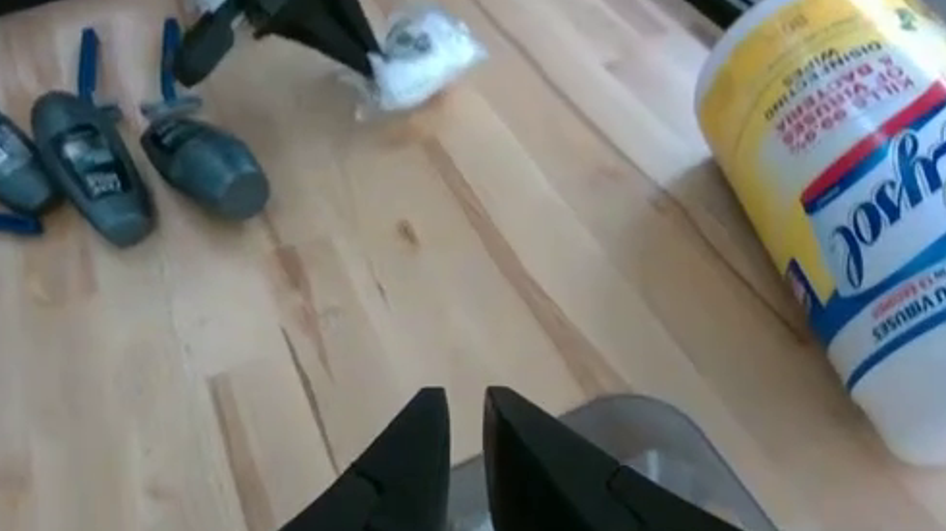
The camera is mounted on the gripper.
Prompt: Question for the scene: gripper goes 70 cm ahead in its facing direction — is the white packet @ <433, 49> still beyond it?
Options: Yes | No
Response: No

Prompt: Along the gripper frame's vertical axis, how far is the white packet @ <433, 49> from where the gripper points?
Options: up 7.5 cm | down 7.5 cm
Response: up 7.5 cm

